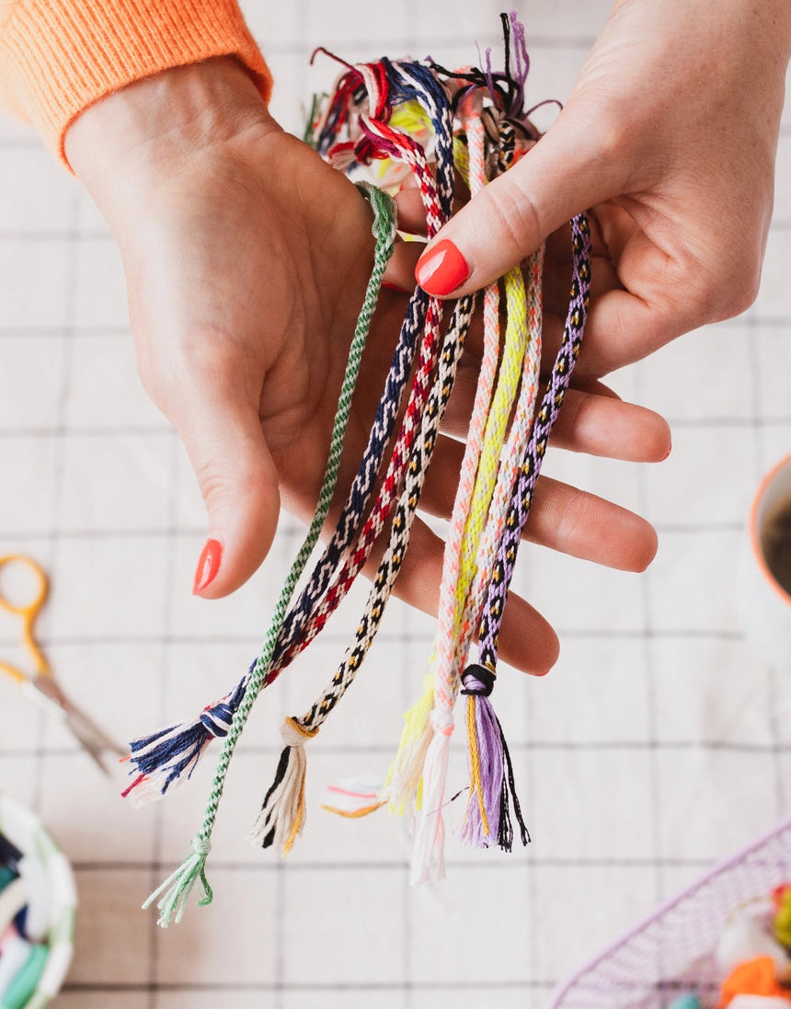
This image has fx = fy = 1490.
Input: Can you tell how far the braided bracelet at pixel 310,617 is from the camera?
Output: Close to 36.9 cm.
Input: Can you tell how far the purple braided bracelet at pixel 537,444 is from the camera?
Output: Close to 37.7 cm.
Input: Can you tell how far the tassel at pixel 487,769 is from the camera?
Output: Close to 36.7 cm.
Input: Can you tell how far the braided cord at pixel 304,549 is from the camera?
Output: Close to 36.7 cm.
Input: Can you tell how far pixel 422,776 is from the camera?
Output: Close to 37.4 cm.
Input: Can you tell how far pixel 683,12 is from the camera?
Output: Close to 38.8 cm.
